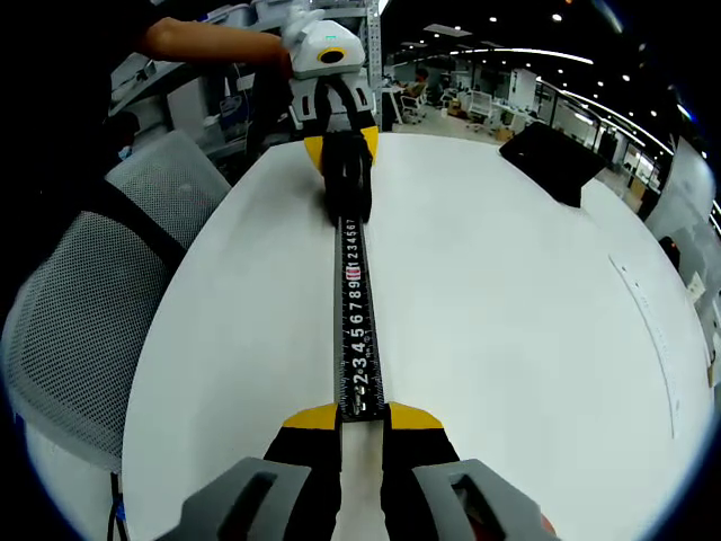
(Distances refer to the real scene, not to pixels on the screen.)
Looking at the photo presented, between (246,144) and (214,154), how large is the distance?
212 millimetres

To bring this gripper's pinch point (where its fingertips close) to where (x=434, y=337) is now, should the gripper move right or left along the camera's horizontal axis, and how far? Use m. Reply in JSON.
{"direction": "right", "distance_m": 0.044}

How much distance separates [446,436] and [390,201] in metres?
0.25

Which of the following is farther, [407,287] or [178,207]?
[178,207]

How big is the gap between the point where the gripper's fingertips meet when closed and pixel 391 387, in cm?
1.7

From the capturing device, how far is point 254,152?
0.92 metres

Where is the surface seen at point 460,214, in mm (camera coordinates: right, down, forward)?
(109, -81, 246)

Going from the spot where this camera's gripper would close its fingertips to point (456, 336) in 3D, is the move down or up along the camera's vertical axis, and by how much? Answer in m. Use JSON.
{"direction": "up", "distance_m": 0.027}

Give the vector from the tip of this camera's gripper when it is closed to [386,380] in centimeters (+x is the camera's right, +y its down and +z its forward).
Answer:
(1.0, -0.3, 1.4)

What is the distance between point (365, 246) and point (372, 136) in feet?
0.43

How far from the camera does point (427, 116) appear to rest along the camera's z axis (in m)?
3.59

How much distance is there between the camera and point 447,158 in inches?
14.36

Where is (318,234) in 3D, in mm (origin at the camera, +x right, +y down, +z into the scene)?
(-46, -51, 233)

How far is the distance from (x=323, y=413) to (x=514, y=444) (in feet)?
0.40

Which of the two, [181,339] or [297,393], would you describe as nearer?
[297,393]

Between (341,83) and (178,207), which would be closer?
(341,83)

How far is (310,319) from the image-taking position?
170mm

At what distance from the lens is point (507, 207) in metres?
0.26

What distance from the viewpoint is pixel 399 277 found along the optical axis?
0.627 ft

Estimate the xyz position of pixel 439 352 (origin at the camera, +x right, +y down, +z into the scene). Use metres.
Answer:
(0.051, 0.044, 0.150)

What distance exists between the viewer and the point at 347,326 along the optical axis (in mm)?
154

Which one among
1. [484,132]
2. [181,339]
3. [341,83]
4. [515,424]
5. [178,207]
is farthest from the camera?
[484,132]

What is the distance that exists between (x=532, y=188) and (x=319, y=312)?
386mm

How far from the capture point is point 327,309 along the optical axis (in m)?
0.17

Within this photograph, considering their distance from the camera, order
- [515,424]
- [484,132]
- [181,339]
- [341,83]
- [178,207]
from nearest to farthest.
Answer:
1. [515,424]
2. [181,339]
3. [341,83]
4. [178,207]
5. [484,132]

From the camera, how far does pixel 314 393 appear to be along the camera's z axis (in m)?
0.14

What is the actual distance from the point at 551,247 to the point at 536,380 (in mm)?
170
